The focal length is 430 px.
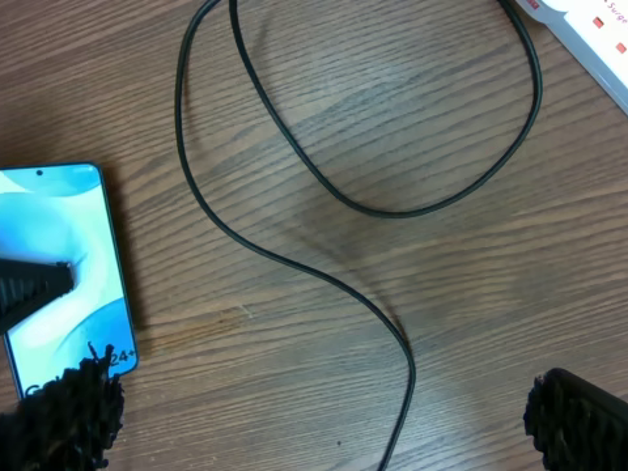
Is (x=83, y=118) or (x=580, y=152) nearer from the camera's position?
(x=580, y=152)

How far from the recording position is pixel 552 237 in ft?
1.01

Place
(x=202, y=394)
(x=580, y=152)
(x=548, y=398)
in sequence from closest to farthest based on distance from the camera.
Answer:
(x=548, y=398) < (x=580, y=152) < (x=202, y=394)

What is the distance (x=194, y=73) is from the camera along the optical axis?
31.5cm

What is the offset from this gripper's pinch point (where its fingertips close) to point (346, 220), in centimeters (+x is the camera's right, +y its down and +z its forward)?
(2.0, -4.6, 22.7)

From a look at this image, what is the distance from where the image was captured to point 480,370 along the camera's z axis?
33.0cm

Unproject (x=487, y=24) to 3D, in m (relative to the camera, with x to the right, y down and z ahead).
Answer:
(0.121, -0.148, 0.288)

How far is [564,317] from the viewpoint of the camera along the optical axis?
31.6 cm

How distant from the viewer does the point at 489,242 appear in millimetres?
313

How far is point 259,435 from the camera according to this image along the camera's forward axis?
359 mm

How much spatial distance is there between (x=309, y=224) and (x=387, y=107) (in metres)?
0.10

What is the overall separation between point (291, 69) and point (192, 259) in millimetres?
163

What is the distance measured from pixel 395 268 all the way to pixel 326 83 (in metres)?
0.15

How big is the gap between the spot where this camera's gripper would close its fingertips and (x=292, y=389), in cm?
27.1

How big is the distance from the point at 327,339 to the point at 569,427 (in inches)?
10.40

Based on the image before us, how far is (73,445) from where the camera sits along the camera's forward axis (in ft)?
0.27

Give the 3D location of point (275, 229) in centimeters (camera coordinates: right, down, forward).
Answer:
(-2.9, -0.5, 32.8)

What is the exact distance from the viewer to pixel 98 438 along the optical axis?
0.09 m

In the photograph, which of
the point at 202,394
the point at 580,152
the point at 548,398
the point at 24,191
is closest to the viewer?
the point at 548,398

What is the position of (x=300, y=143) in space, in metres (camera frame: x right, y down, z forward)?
(-0.010, -0.068, 0.315)

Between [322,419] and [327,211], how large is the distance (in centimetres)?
17.3

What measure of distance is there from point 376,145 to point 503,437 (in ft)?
0.84

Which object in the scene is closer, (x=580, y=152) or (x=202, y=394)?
(x=580, y=152)

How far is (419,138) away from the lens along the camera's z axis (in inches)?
12.03

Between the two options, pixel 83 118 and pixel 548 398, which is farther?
pixel 83 118

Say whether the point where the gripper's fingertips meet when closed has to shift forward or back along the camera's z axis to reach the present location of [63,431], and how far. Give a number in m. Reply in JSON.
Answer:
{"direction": "back", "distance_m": 0.018}

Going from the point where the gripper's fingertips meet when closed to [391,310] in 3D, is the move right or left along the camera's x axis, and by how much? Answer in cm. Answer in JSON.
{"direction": "right", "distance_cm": 5.7}
